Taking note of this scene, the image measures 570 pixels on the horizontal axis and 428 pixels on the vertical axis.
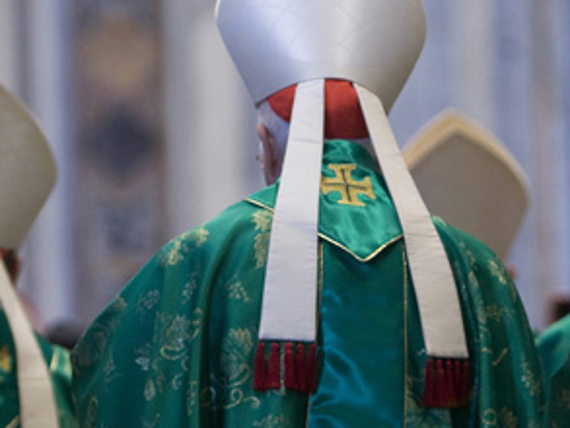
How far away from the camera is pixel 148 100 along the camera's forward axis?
45.4ft

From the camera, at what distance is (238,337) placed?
3048 mm

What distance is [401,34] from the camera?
11.1 ft

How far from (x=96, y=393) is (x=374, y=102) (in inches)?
25.7

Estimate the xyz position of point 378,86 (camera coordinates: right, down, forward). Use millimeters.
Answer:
(155, -212, 3334)

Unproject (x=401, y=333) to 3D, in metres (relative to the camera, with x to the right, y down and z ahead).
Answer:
(0.18, 0.18, 3.08)

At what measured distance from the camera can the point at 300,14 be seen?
10.9 feet

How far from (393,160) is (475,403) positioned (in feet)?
1.37

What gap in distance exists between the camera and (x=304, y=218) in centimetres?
309

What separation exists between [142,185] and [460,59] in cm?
499

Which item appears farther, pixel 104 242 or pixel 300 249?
pixel 104 242

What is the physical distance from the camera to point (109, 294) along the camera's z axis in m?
13.4

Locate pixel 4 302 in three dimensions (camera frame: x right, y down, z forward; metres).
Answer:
(-0.58, 0.18, 4.19)

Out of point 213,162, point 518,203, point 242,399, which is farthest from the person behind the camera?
point 213,162

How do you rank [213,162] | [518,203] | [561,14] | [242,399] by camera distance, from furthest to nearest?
[213,162]
[561,14]
[518,203]
[242,399]

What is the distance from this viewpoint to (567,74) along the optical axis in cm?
867

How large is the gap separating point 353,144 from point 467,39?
5.92 metres

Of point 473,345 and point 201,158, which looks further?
point 201,158

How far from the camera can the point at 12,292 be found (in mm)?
4246

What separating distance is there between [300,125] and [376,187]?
0.16 meters

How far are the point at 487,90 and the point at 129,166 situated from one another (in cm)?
523

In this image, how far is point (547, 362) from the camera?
4361mm
